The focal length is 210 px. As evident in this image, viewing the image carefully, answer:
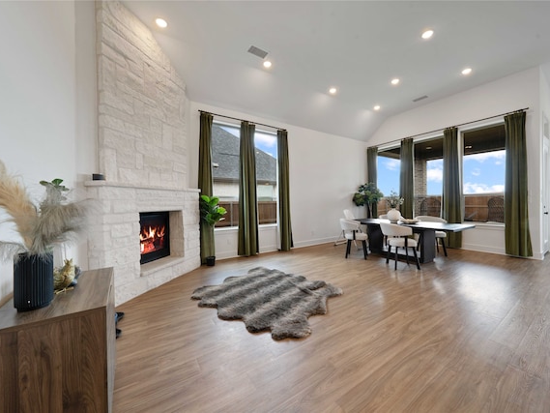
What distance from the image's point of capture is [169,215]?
12.3 ft

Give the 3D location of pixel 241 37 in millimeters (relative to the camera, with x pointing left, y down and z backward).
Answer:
(513, -2595, -3218)

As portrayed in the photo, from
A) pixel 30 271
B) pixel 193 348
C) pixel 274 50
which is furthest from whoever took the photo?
pixel 274 50

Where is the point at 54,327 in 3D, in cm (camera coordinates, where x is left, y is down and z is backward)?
(99, 54, -97)

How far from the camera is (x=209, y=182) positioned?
13.9ft

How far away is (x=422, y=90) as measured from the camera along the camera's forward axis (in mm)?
4770

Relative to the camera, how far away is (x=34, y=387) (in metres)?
0.93

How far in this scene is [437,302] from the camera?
2.41 meters

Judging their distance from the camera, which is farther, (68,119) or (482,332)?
(68,119)

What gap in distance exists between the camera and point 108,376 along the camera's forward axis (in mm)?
1062

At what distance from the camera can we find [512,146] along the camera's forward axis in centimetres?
413

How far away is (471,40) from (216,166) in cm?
491

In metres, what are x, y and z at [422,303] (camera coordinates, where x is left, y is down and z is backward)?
(-1.72, 1.12, -2.39)

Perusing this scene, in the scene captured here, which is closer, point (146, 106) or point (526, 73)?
point (146, 106)

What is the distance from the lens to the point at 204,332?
1.97m

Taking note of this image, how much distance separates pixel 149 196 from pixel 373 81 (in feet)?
16.1

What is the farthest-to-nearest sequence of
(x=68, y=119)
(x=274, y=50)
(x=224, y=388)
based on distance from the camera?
(x=274, y=50) > (x=68, y=119) > (x=224, y=388)

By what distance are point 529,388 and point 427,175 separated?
5.59 m

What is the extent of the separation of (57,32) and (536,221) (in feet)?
25.1

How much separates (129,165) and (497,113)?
6.97m

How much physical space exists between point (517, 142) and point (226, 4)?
576 centimetres

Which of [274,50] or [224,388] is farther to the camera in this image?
[274,50]

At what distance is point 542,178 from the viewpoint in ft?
13.3
